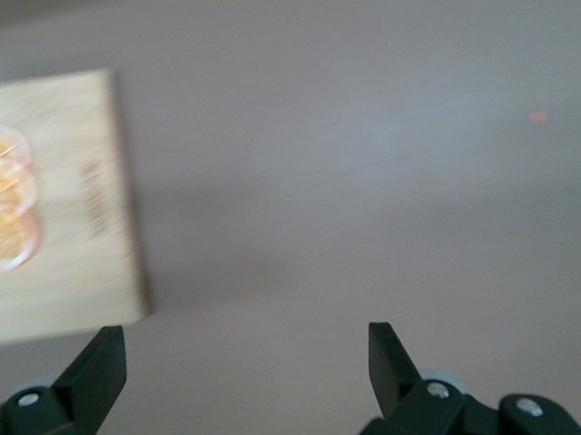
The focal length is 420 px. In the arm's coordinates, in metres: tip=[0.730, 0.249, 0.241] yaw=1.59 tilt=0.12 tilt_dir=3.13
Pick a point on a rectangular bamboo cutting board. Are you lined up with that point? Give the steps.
Rectangular bamboo cutting board: at (80, 275)
Where the gripper would land: (261, 242)
Gap right in the image: about -0.170 m
Gap up in the image: about -0.027 m
Image right, in the arm's axes = (cos(yaw), sin(yaw)) = (cos(1.59), sin(1.59)) = (-0.019, 1.000)
Image up, in the arm's axes = (-sin(yaw), cos(yaw)) = (-1.000, -0.019)
Move = gap right * image right + gap up * image up = -0.170 * (-0.019, 1.000) + (-0.027) * (-1.000, -0.019) = (0.030, -0.169) m
Goal = tip + move = (0.730, 0.249) + (0.030, -0.169) = (0.760, 0.080) m
Distance to move = sqrt(0.030^2 + (-0.169)^2) = 0.172 m
Lined up (within 0.02 m)? 0.172 >= 0.02, so no
